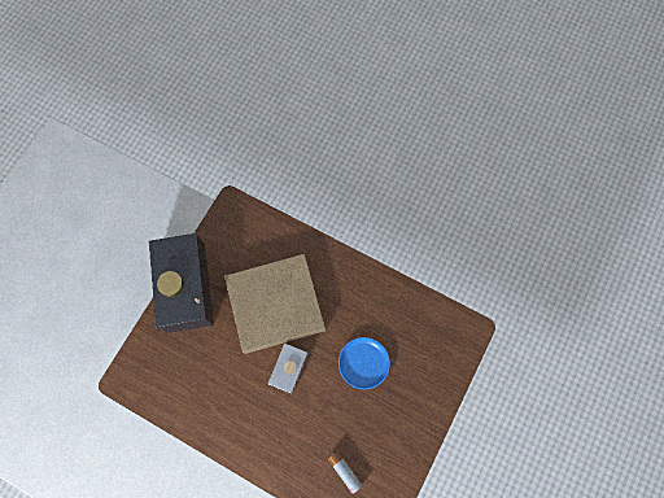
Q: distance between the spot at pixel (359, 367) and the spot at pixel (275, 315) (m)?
0.18
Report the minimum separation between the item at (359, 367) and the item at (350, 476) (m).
0.11
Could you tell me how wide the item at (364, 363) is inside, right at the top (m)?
0.09
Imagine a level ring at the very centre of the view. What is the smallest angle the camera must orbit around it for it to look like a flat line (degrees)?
74
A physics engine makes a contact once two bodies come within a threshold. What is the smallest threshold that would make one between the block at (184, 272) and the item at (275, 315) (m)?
0.03
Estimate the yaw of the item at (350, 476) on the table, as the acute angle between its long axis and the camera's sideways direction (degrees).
53
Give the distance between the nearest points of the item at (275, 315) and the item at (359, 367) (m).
0.04
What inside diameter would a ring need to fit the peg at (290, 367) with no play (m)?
0.02
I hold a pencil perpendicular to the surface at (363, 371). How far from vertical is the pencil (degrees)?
0
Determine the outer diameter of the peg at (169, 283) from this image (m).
0.04
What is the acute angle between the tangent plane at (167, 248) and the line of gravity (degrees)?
90
